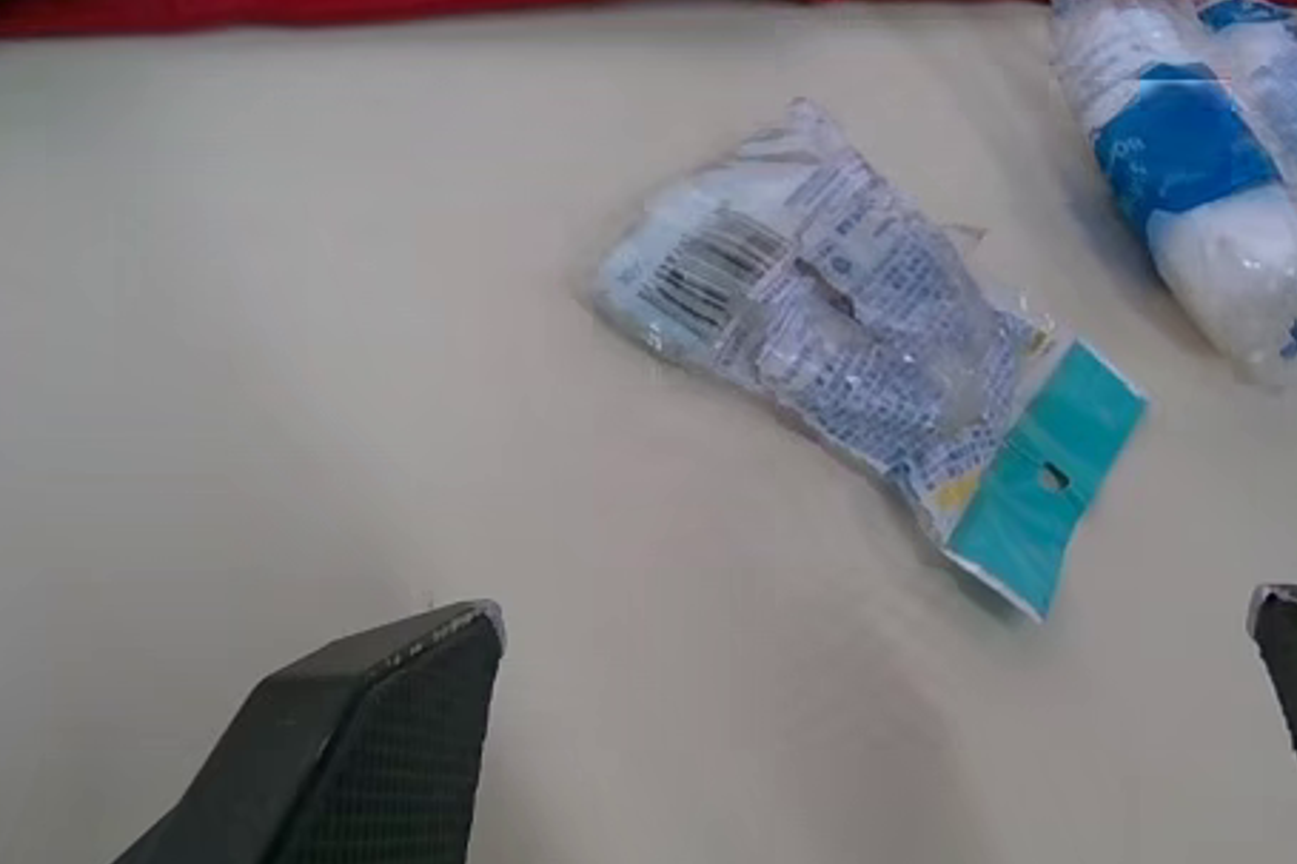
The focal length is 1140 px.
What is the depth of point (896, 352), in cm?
19.6
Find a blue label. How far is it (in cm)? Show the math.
Location: (1178, 152)
Edge pixels: (1107, 175), (1239, 113)
Apparent size = sqrt((1239 - 1107)**2 + (175 - 113)**2) = 146 px
Actual size ~ 2.9 cm
Depth = focal length * actual size / apparent size = 1140 * 2.9 / 146 = 22.6 cm
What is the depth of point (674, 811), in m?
0.137
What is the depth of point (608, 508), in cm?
15.8
